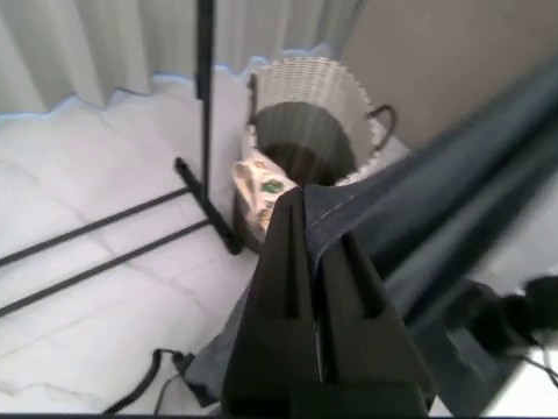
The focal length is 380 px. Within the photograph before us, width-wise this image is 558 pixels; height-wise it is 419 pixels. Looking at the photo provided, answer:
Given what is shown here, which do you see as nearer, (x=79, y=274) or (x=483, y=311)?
(x=483, y=311)

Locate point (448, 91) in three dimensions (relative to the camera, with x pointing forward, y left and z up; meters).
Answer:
(1.365, -0.607, 0.424)

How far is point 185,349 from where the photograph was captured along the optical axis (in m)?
0.976

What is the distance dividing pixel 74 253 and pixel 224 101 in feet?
2.706

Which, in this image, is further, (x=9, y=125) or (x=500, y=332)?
(x=9, y=125)

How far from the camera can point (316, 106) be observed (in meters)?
1.146

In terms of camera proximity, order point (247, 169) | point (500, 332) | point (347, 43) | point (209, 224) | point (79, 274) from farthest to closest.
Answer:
1. point (347, 43)
2. point (209, 224)
3. point (79, 274)
4. point (247, 169)
5. point (500, 332)

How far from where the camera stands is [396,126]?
157.2 centimetres

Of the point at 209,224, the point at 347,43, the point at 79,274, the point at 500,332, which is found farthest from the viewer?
the point at 347,43

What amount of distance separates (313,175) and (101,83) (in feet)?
2.677

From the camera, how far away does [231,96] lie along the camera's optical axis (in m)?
1.573

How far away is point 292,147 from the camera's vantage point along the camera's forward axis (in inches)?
49.21

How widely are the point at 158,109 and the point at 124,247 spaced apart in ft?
1.971

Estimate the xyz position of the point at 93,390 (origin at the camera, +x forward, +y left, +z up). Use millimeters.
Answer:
(884, 440, -430)

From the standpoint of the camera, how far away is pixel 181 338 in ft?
3.250

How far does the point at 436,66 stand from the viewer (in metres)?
1.367

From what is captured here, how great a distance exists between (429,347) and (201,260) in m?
0.699

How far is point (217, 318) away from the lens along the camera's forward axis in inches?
40.80

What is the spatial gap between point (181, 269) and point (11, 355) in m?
0.454

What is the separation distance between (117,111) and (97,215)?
0.464 metres

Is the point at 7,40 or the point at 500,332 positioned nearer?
the point at 500,332

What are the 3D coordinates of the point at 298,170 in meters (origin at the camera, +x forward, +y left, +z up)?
(1.272, -0.065, 0.130)

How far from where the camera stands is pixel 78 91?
1.353 m
